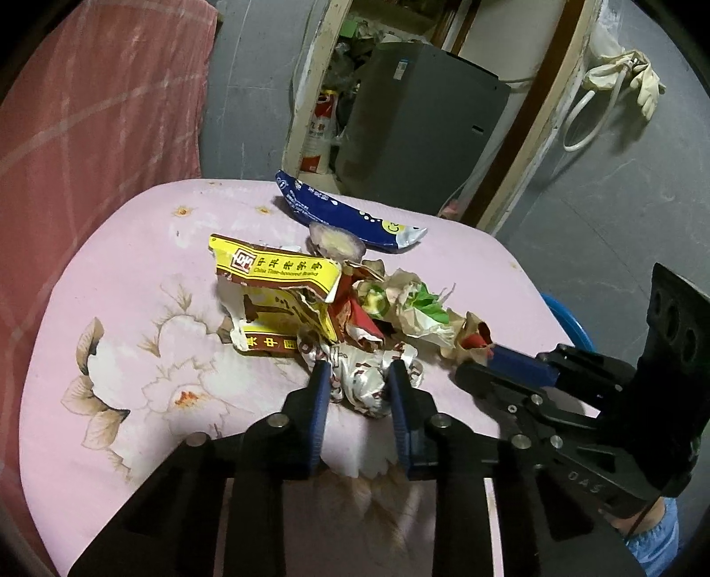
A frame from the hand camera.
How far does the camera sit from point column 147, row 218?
About 6.3 inches
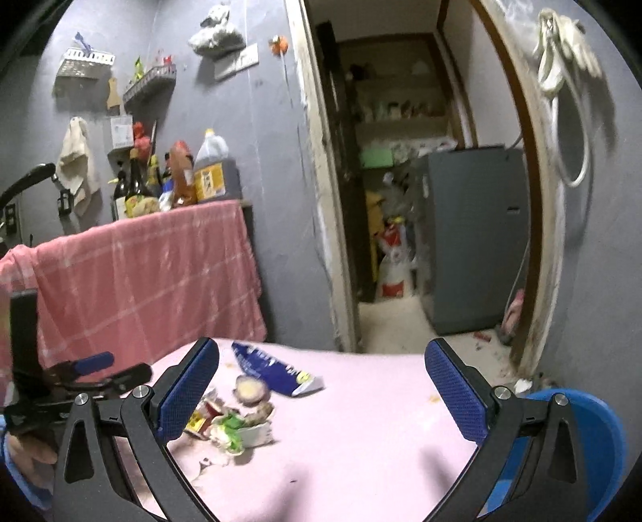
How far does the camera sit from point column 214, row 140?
About 25.0 inches
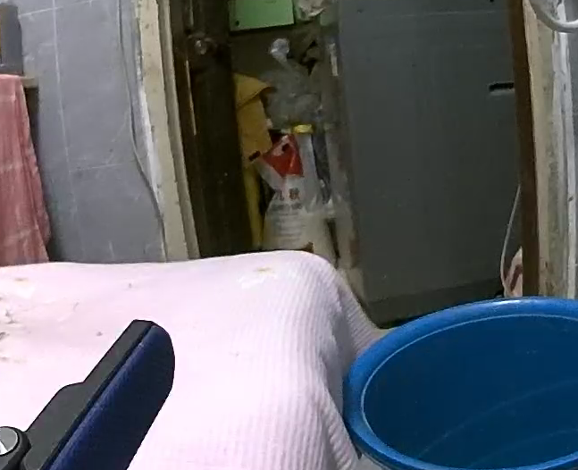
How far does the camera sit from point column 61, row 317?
About 18.1 inches
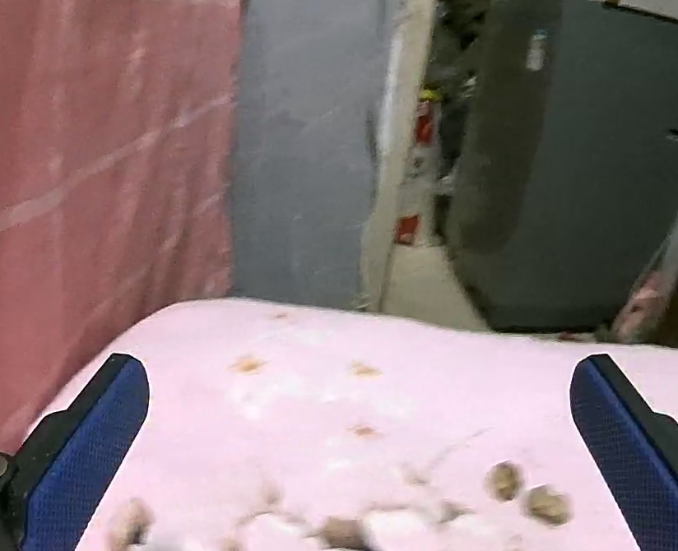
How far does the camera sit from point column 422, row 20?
About 23.8 inches
